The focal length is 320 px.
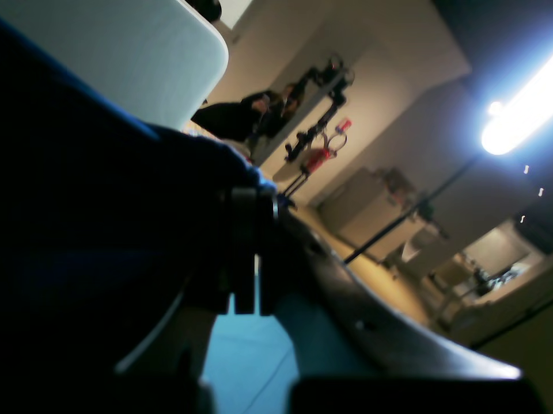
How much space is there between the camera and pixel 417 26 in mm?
2822

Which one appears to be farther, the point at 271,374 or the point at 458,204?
the point at 458,204

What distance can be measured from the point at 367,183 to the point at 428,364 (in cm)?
330.2

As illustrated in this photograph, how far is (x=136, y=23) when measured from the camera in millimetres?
655

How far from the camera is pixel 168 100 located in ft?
2.62

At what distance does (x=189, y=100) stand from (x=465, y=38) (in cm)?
289.8

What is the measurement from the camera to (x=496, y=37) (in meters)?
2.71

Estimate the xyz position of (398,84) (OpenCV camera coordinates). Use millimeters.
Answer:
(1126, -1138, 3030)

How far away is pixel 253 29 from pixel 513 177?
111.02 inches

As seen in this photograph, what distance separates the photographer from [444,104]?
310.0 centimetres

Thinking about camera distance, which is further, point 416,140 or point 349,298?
point 416,140

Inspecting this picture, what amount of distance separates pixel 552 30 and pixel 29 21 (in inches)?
131.20

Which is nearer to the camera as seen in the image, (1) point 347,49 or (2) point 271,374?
(2) point 271,374

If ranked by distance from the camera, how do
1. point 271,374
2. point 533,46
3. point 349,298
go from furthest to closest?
point 533,46 > point 271,374 > point 349,298

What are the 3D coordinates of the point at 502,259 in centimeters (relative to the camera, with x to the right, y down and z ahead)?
(227.6, 53.0, 338.0)

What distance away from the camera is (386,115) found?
3134 millimetres

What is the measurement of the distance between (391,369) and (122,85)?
0.82 meters

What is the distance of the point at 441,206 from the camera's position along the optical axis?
326.9cm

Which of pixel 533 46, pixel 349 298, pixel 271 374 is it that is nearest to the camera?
pixel 349 298

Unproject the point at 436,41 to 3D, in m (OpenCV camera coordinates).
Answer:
(1.396, -1.452, 2.875)

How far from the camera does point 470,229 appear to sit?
132.28 inches

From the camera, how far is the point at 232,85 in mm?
2916

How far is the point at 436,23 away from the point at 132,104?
9.829ft
